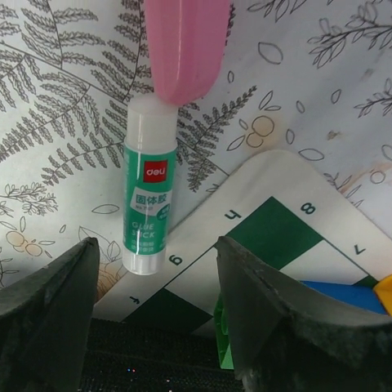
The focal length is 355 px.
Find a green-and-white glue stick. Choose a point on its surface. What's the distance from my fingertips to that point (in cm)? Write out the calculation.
Where the fingertips would meet: at (157, 243), depth ≈ 14.9 cm
Green-and-white glue stick: at (149, 188), depth ≈ 13.1 cm
Ahead = object depth − fingertip depth = 13.1 − 14.9 = -1.8 cm
Right of the fingertips ≈ -0.3 cm
Down from the fingertips ≈ -2.3 cm
Total distance = √(ahead² + right² + down²) = √((-1.8)² + (-0.3)² + (-2.3)²) = 2.9 cm
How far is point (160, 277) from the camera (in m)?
0.18
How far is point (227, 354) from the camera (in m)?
0.16
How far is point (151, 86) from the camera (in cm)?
12.9
